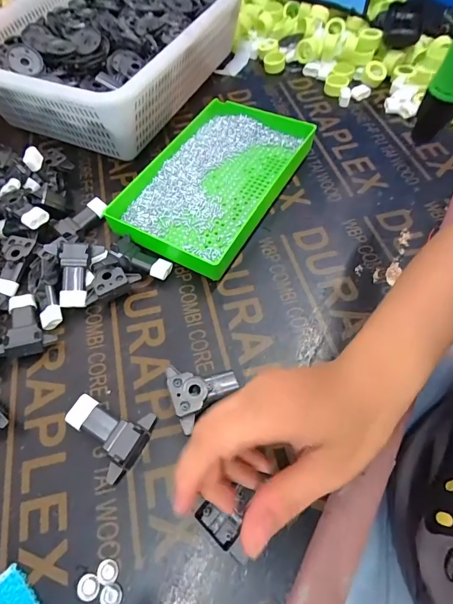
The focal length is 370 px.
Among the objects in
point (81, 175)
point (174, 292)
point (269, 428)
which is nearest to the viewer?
point (269, 428)

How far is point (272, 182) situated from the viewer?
44.6cm

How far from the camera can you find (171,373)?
32.3 cm

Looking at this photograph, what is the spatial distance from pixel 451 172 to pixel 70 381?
1.640ft

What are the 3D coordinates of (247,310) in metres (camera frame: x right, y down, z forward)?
(0.020, 0.007, 0.373)

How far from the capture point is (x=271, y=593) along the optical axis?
0.266 meters

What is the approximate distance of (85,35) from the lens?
0.488 meters

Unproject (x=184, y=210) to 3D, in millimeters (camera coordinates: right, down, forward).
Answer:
(-49, -107, 421)

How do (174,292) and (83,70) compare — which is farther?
(83,70)

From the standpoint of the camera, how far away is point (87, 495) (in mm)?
295

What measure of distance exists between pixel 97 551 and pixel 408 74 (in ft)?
2.289

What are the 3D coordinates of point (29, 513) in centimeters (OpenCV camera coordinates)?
(-15.3, 16.2, 28.9)

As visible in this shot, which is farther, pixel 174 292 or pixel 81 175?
pixel 81 175

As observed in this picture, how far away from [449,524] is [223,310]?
0.756 feet

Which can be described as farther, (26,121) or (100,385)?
(26,121)

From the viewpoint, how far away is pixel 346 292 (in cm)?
38.3

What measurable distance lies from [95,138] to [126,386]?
0.318 metres

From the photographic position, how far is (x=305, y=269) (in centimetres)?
39.7

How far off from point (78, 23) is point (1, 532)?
2.013 feet

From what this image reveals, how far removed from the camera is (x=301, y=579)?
0.877ft

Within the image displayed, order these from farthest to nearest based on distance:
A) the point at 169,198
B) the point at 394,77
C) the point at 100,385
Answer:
the point at 394,77 > the point at 169,198 > the point at 100,385

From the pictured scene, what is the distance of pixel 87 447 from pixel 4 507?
7.2 centimetres

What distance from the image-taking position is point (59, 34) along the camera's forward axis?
0.485 metres
